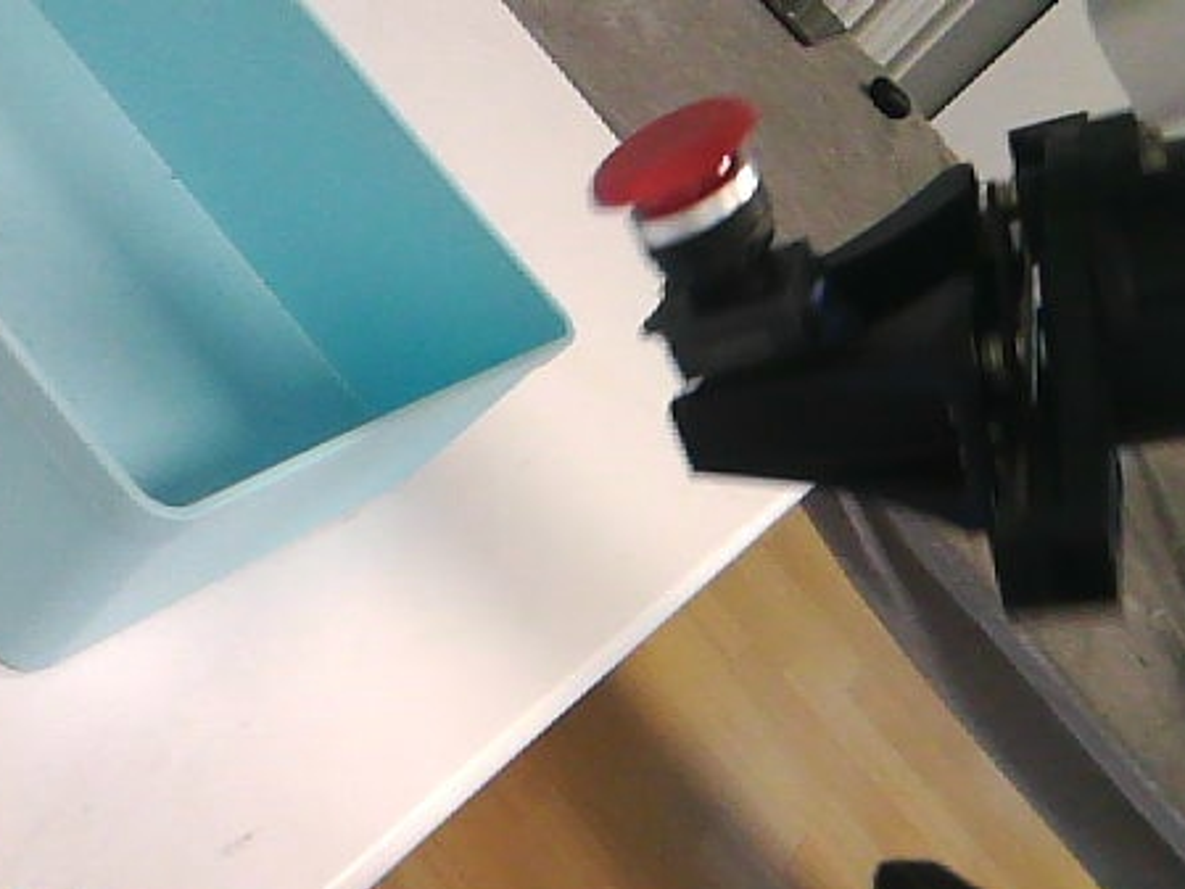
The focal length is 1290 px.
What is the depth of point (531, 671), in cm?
50.9
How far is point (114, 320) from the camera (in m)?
0.470
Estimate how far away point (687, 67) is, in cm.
96.2
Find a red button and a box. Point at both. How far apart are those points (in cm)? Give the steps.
Red button: at (676, 159), depth ≈ 28.4 cm
Box: at (114, 283), depth ≈ 48.0 cm
Difference in the image plane ≈ 18.3 cm
Depth difference = 48.0 - 28.4 = 19.6 cm
Distance = sqrt(difference in the image plane^2 + depth difference^2) = sqrt(18.3^2 + 19.6^2) = 26.8 cm
